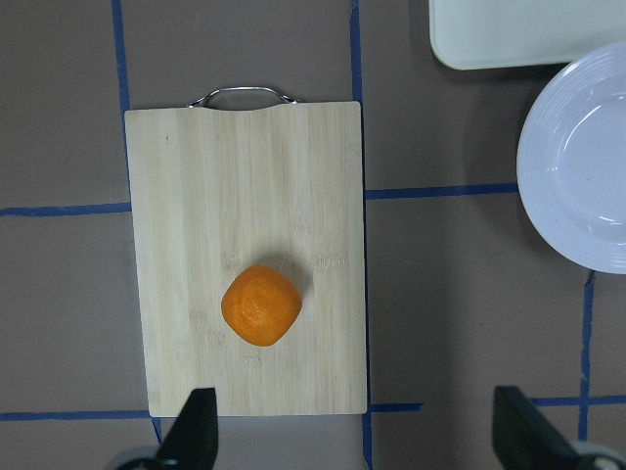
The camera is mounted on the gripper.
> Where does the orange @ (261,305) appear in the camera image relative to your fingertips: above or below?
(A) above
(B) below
(A) above
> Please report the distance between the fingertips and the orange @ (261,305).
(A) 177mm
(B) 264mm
(B) 264mm
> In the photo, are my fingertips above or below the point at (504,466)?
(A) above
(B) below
(A) above
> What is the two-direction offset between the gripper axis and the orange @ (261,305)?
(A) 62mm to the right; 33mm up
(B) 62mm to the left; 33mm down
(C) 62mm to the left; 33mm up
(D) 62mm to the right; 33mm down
(B) 62mm to the left; 33mm down
